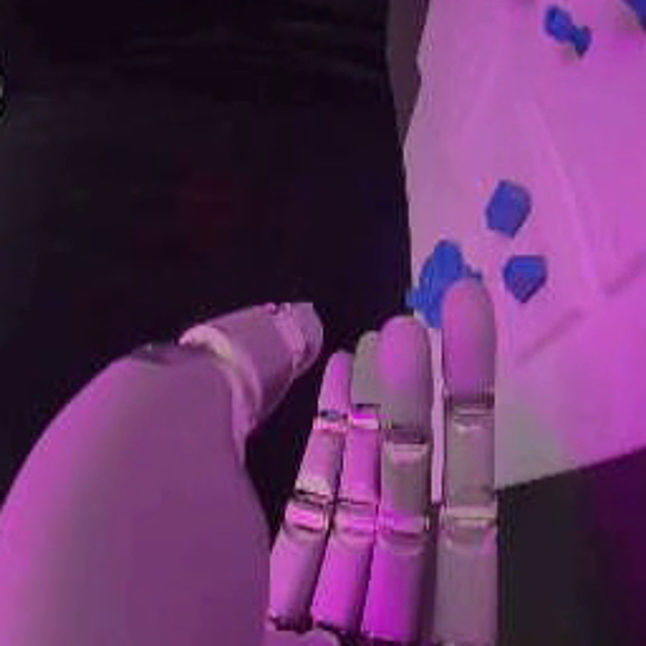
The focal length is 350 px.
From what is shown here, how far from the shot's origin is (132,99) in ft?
3.528

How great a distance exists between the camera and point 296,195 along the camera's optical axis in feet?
3.080

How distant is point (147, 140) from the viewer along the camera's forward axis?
3.217 feet

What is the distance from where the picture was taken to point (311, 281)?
2.742ft

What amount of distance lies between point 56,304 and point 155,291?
27.8 cm

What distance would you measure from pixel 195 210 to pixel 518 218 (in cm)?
84.9

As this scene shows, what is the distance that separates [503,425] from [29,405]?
88.9cm

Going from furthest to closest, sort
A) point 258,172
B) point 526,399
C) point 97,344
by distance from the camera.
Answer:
point 258,172 > point 97,344 > point 526,399

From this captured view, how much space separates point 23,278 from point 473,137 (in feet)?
3.423

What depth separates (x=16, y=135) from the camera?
98.4 centimetres

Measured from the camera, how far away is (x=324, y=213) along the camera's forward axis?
3.039 feet

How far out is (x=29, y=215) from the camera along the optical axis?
80.7 cm

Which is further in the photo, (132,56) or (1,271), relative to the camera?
(132,56)

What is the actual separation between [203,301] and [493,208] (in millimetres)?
694

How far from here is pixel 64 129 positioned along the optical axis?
0.993 metres

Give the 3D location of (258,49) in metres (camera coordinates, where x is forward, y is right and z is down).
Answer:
(1.250, -0.202, -0.905)

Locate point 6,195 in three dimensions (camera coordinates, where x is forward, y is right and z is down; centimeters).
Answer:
(83.8, -105.5, -44.5)

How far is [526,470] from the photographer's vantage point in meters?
0.158

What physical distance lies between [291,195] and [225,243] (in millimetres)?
220

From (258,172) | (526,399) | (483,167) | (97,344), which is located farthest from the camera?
(258,172)

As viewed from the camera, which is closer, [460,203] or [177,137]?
[460,203]

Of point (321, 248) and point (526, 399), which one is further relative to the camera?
point (321, 248)

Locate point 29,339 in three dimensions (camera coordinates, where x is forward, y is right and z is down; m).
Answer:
(0.645, -0.732, -0.008)
